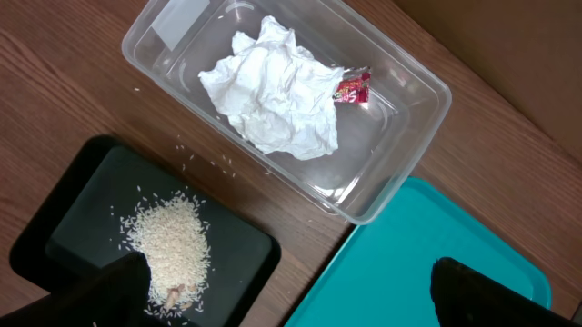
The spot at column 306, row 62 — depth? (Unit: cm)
Around 36.0 centimetres.
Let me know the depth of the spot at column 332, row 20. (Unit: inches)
Around 13.8 inches.
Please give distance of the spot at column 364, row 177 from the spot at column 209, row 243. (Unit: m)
Around 0.230 metres.
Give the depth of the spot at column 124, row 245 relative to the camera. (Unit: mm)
Around 380 millimetres.
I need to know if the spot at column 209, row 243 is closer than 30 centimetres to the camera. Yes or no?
No.
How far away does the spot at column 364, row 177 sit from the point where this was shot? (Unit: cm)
Around 41.7 centimetres.
